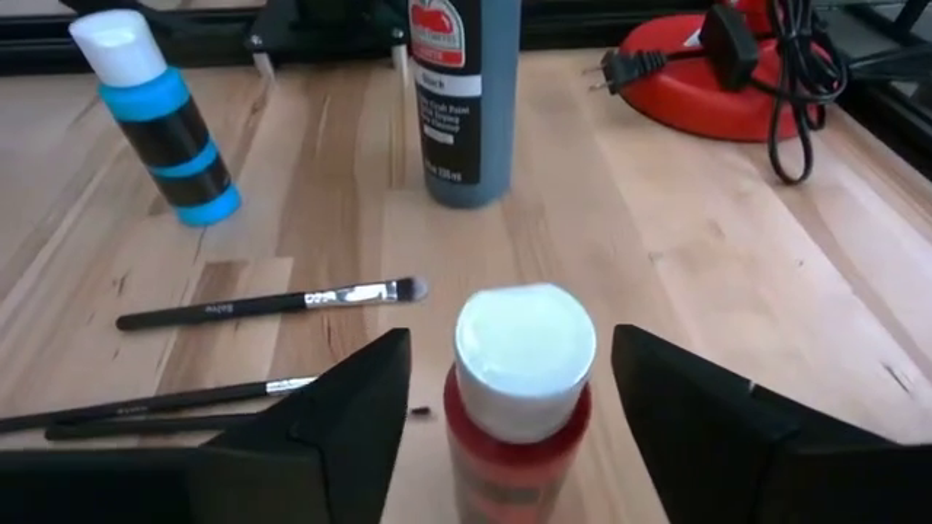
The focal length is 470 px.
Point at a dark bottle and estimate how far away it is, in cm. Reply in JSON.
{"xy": [466, 102], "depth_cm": 21.3}
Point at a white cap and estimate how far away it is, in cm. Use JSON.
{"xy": [522, 382], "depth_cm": 8.3}
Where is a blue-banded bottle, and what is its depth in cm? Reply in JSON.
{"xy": [158, 124], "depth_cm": 21.2}
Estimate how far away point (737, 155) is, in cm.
29.4
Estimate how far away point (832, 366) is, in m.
0.193
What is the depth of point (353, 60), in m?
0.386
